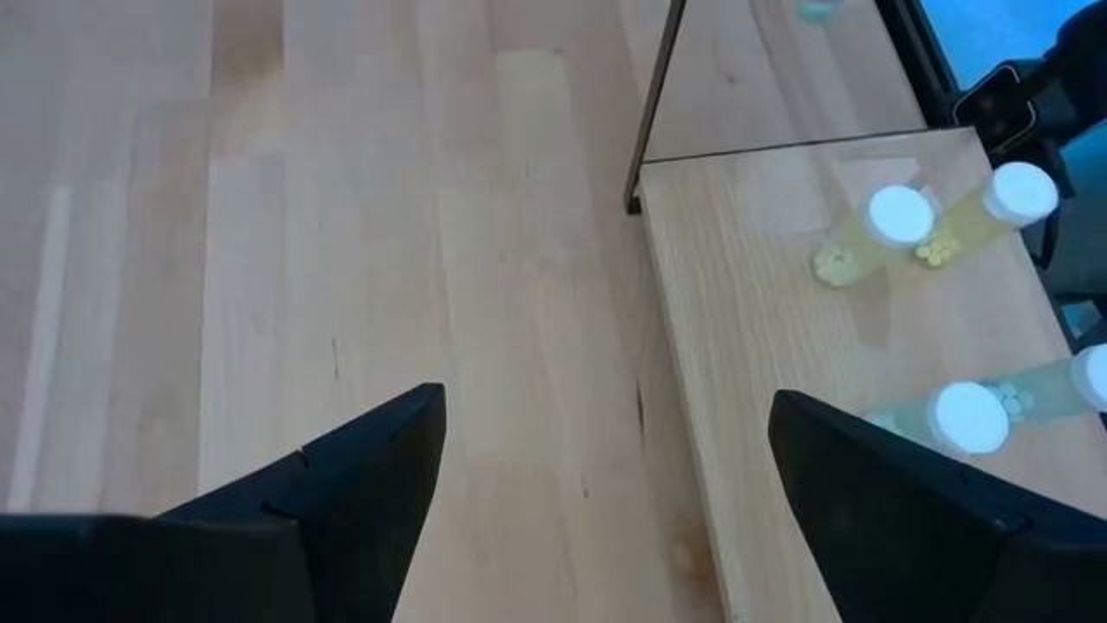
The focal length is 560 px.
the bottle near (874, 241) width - 0.03 metres.
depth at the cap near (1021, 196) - 0.23 metres.
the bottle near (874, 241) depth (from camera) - 0.24 metres.
